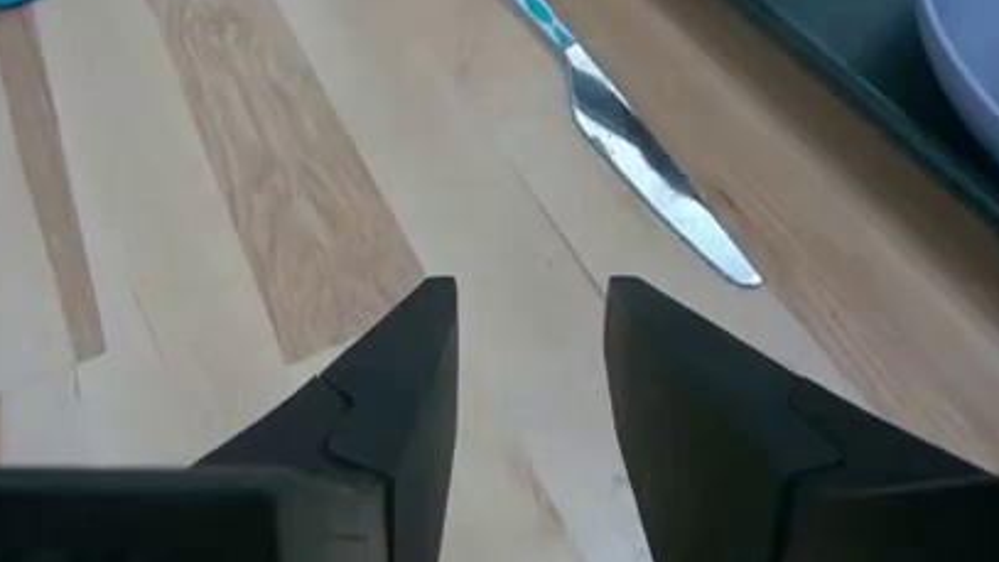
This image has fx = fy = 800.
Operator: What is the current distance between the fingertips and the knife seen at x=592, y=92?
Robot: 7.1 in
